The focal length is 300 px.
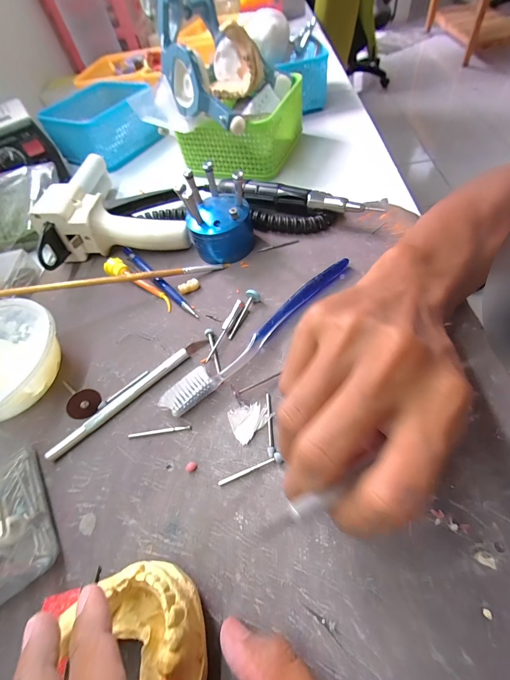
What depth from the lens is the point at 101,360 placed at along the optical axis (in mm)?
248

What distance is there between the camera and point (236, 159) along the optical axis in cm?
35.2

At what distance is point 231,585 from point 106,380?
0.538 ft

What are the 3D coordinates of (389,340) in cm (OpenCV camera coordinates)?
(5.1, 0.0, 11.3)

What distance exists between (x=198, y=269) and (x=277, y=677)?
0.264 metres

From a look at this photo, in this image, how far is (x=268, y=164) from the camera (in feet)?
1.145

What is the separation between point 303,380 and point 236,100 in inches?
16.16

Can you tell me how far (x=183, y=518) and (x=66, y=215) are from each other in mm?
286

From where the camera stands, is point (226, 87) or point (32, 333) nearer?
point (32, 333)

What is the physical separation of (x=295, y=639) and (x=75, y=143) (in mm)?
579

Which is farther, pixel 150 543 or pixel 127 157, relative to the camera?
pixel 127 157

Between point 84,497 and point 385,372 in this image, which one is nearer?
point 385,372

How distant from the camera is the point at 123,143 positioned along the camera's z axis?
1.409 feet

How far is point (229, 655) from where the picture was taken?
0.126m

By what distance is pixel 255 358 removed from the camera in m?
0.226

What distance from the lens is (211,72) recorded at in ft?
1.296

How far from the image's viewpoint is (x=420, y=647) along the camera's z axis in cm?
13.2

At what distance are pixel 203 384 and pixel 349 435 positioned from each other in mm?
125

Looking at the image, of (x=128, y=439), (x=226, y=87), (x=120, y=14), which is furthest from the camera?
(x=120, y=14)

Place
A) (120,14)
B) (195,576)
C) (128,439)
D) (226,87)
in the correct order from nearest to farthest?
(195,576), (128,439), (226,87), (120,14)

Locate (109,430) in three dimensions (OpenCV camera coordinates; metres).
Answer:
(-0.103, 0.064, 0.211)

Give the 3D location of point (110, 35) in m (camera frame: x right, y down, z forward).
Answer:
(-0.301, -0.634, 0.621)

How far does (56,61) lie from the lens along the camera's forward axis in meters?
0.702
